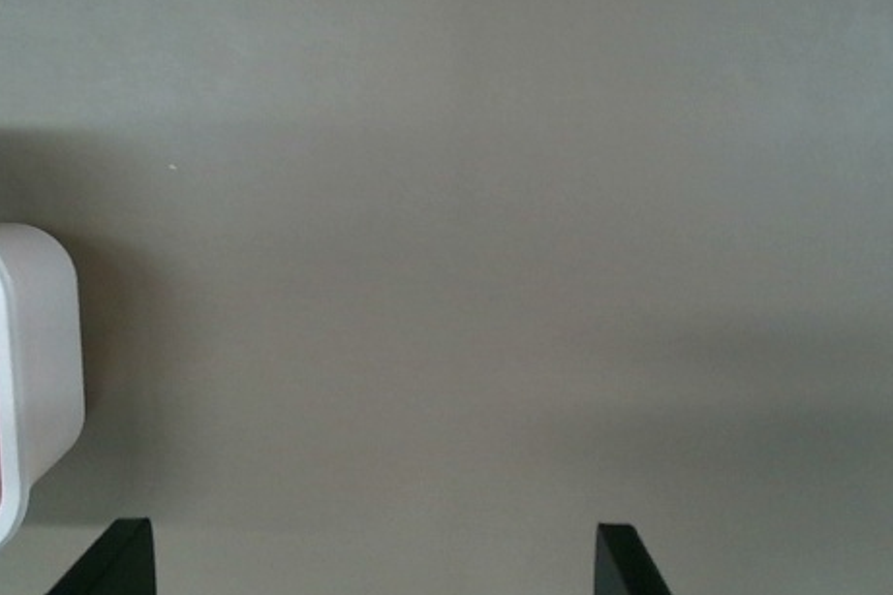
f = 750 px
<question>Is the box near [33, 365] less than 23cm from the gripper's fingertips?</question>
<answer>no</answer>
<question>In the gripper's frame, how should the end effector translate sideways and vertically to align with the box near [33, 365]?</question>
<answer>25.4cm to the left, 4.3cm down</answer>
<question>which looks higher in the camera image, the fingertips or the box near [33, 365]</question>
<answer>the box near [33, 365]</answer>
